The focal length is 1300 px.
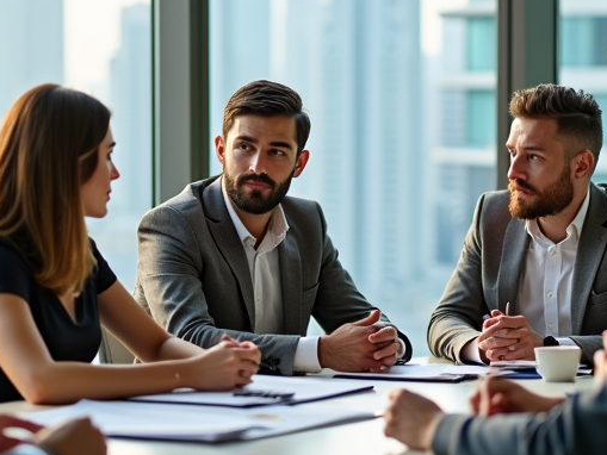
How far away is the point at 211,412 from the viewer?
2255 mm

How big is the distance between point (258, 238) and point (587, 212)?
2.87 feet

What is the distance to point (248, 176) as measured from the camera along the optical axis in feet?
11.0

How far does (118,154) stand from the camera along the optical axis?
4.57 metres

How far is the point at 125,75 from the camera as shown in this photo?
4.62 meters

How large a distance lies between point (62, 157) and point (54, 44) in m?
2.00

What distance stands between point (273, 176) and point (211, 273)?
1.01ft

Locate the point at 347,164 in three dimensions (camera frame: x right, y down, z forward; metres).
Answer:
(0.17, -0.23, 4.85)

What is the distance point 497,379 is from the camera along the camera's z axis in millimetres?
2054

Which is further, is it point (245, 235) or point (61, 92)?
point (245, 235)

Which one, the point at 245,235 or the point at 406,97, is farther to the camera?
the point at 406,97

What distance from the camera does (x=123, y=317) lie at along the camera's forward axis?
285 cm

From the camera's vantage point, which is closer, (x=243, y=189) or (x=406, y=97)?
(x=243, y=189)

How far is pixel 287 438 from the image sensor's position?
6.74ft

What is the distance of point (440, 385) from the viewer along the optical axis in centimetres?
267

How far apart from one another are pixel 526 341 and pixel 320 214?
0.79 metres

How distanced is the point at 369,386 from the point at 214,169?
2.19 metres

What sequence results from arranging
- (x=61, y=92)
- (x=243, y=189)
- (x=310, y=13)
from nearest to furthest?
(x=61, y=92) < (x=243, y=189) < (x=310, y=13)

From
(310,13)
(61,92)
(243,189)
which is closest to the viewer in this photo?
(61,92)

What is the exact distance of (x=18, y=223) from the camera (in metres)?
2.50

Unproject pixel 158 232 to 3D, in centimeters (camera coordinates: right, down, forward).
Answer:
(-37, 1, 326)

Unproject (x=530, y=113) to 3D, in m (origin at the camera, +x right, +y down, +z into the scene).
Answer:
(0.61, -0.31, 3.50)

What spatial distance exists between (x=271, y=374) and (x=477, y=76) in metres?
2.30
